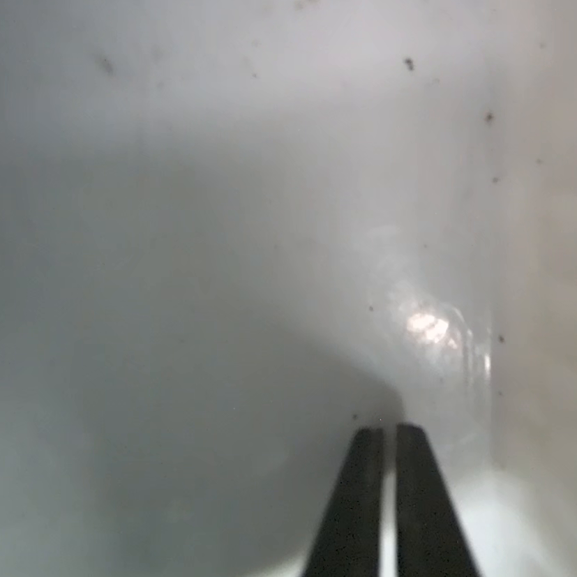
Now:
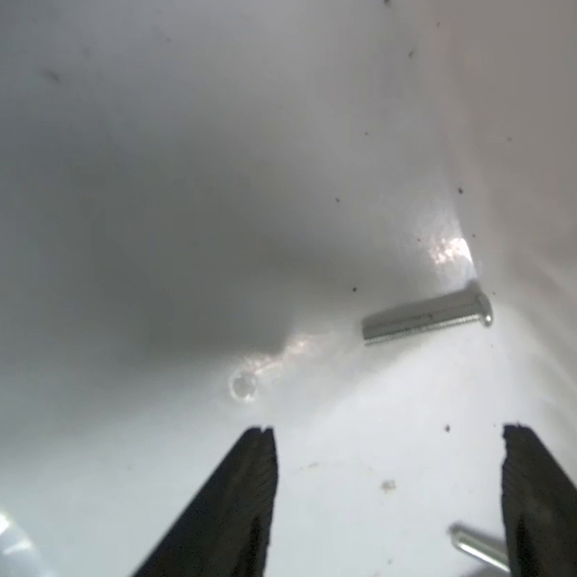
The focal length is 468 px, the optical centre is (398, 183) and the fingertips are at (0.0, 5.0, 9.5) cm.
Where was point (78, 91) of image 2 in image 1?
[129, 91]
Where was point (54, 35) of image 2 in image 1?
[127, 23]
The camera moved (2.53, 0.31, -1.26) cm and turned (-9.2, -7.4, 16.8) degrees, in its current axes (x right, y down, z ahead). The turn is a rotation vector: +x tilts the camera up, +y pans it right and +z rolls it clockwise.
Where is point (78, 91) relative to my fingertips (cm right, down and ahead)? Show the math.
Same point in image 1: (129, 91)
Lens distortion: small
Without the rotation = (129, 91) rotated by (9.2, 7.4, -16.8) degrees = (172, 92)
Parallax in x = 172 - 78 = 94 px
Pixels from centre = 172 - 398 = -226 px
Depth = (focal length · move right - pixels from centre · move ahead) / parallax = (468 · 2.53 - (-226) · (-1.26)) / 94 = (1184.04 - 284.76) / 94 = 899.28 / 94 = 9.6 cm
Right of the camera ≈ -6.6 cm
Down from the camera ≈ -1.7 cm
From the fingertips = (right, down, depth) - fingertips = (-6.6, -1.7, 9.6) - (0.0, 5.0, 9.5) = (-6.6, -6.7, 0.1) cm
Between the fingers? no
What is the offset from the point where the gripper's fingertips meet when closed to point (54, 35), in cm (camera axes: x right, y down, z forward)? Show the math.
Same point in image 1: (127, 23)
Lens distortion: small
Without the rotation = (127, 23) rotated by (9.2, 7.4, -16.8) degrees = (146, 27)
Parallax in x = 146 - 54 = 92 px
Pixels from centre = 146 - 398 = -252 px
Depth = (focal length · move right - pixels from centre · move ahead) / parallax = (468 · 2.53 - (-252) · (-1.26)) / 92 = (1184.04 - 317.52) / 92 = 866.52 / 92 = 9.4 cm
Right of the camera ≈ -6.9 cm
Down from the camera ≈ -2.8 cm
From the fingertips = (right, down, depth) - fingertips = (-6.9, -2.8, 9.4) - (0.0, 5.0, 9.5) = (-6.9, -7.8, -0.1) cm
Between the fingers? no
